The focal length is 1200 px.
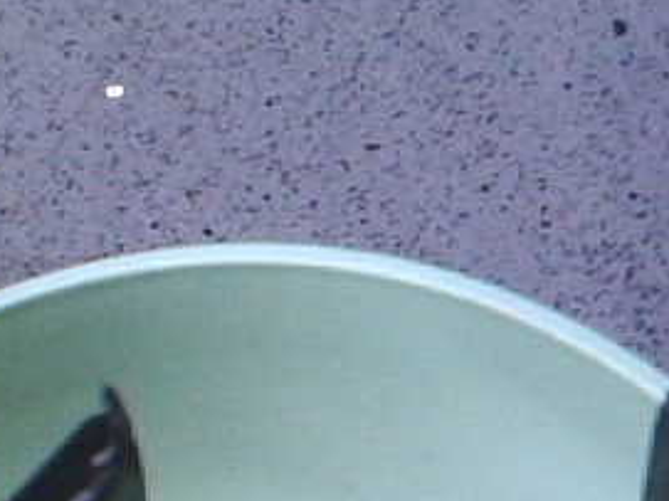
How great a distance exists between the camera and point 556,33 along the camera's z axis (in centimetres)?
30.9

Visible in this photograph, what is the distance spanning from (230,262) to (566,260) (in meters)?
0.12

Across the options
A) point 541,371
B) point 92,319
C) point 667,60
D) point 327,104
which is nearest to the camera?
point 541,371

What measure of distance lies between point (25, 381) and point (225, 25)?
179mm

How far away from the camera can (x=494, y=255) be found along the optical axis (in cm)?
27.6

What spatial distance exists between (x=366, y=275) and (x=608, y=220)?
0.12 m

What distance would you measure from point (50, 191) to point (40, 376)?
0.14 meters

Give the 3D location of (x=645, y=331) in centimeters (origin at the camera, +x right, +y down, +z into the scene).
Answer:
(6.6, 1.7, 25.5)

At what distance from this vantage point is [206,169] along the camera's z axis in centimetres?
31.5

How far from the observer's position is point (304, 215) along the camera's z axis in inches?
11.71

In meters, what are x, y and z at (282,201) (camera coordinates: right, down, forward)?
(-0.013, -0.012, 0.302)

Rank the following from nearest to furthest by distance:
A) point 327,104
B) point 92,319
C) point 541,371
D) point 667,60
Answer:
point 541,371 → point 92,319 → point 667,60 → point 327,104

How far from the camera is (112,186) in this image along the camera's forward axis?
321 millimetres

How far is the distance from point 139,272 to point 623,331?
12.1cm

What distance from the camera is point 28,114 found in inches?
13.62

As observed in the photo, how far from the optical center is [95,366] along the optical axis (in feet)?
0.62

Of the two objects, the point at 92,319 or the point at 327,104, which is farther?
the point at 327,104

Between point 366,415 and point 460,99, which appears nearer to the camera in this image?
point 366,415

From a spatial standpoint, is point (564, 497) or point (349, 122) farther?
point (349, 122)

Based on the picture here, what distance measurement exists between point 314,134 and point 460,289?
160mm

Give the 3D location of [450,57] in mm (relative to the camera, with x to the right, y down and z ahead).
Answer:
(30, -51, 314)

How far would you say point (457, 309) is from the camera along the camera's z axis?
158 mm

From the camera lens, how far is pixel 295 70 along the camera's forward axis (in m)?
0.33
